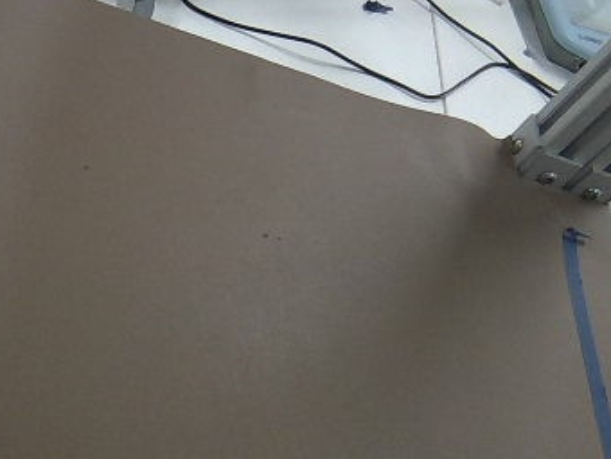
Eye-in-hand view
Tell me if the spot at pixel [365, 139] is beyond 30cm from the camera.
yes
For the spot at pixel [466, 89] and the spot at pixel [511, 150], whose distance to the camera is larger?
the spot at pixel [466, 89]
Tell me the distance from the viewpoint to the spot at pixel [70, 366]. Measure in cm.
31.9cm
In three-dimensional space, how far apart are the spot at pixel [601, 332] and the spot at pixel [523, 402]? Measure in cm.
8.3cm
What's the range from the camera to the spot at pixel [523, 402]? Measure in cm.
41.6cm
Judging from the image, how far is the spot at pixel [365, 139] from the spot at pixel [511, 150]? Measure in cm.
9.8cm
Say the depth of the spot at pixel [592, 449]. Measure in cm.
41.8cm
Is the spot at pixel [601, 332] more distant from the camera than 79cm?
no
